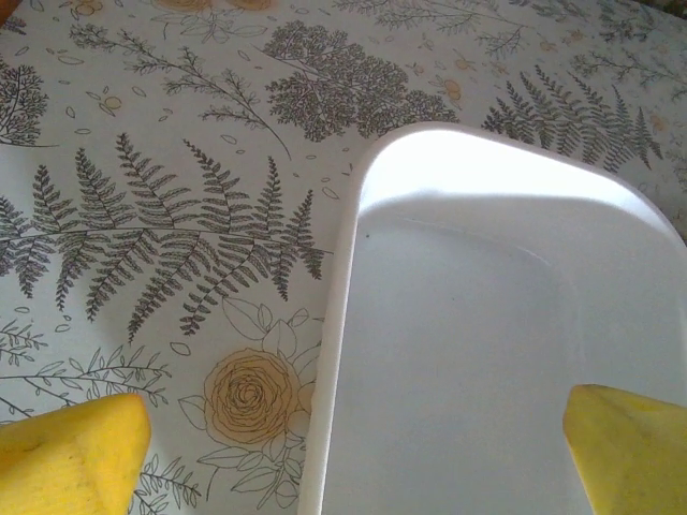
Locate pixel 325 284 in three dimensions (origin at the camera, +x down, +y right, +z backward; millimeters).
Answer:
(13, -10, -202)

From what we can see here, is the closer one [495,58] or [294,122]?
[294,122]

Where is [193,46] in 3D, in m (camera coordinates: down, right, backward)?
(-0.119, -0.086, -0.233)

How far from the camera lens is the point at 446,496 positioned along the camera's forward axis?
0.181 metres

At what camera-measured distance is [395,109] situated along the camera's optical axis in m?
0.257

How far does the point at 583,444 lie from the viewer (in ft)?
0.286

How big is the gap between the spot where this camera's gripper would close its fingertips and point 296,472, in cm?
9.6

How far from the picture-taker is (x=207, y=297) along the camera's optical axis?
0.612 ft

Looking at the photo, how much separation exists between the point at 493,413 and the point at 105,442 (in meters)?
0.172

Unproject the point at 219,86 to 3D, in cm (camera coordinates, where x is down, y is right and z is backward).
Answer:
(-9.4, -7.0, -22.9)

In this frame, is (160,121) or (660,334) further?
(160,121)

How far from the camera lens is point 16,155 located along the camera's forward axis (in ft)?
0.611

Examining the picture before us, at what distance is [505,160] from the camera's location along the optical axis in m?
0.193

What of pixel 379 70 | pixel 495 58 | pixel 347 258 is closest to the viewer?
pixel 347 258

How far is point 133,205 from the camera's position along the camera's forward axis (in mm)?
192

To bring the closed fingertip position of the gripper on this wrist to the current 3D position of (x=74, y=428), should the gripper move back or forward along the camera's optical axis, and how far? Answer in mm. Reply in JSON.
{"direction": "back", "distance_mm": 19}

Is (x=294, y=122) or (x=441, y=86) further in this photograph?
(x=441, y=86)

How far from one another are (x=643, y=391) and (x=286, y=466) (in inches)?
6.38

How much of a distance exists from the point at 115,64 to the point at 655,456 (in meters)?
0.263

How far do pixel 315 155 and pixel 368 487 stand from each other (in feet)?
0.540

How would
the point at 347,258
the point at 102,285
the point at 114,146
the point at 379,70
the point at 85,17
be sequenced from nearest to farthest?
the point at 347,258 → the point at 102,285 → the point at 114,146 → the point at 85,17 → the point at 379,70

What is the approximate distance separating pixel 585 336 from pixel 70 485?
0.758 feet

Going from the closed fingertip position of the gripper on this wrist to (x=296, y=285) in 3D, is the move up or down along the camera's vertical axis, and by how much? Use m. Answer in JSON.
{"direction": "up", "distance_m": 0.021}

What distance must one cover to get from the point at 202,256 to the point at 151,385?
0.193 feet

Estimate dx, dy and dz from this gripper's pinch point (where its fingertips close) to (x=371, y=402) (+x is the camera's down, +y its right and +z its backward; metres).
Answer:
(0.030, 0.009, -0.093)

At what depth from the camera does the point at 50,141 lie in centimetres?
19.2

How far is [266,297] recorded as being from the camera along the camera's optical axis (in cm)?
19.4
